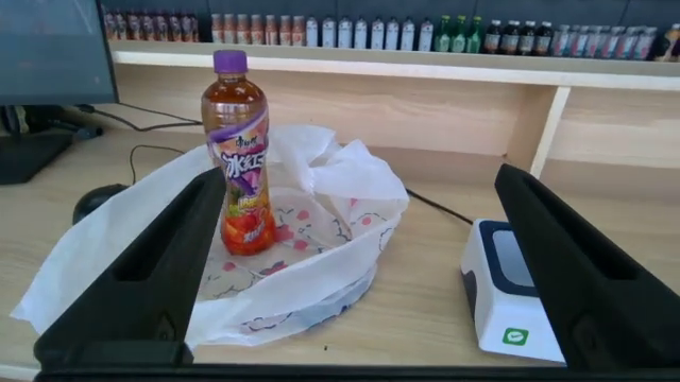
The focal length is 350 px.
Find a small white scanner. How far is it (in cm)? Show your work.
Position in the image: (510, 292)
Opposite edges: (472, 227), (522, 356)
Span in the image = √((522 - 472)² + (356 - 227)²) = 138 px
Physical span ≈ 12.2 cm
Distance from the camera = focal length × physical span / span in the image = 350 × 12.2 / 138 = 30.9 cm
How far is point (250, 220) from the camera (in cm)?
38.1
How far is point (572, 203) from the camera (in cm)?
51.5
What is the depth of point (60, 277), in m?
0.26
